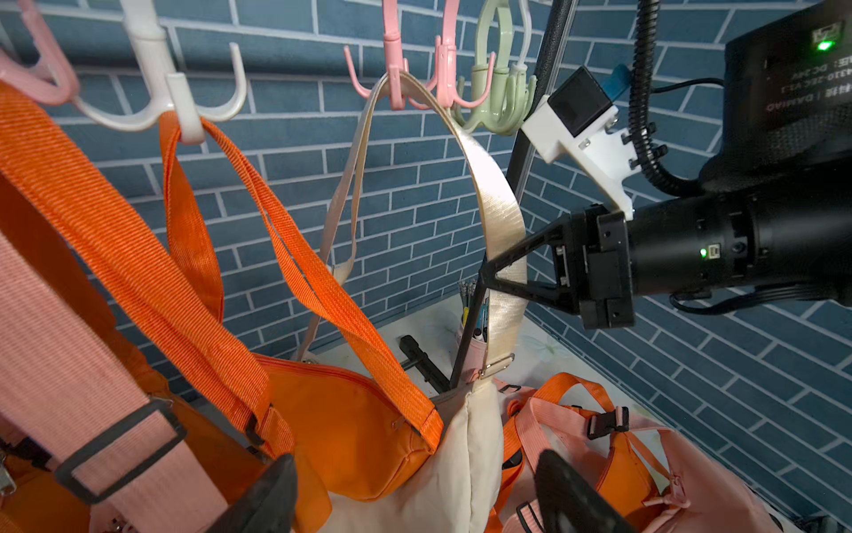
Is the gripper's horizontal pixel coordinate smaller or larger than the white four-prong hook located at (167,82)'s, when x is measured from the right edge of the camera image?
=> smaller
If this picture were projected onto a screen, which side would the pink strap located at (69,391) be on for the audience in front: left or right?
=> left
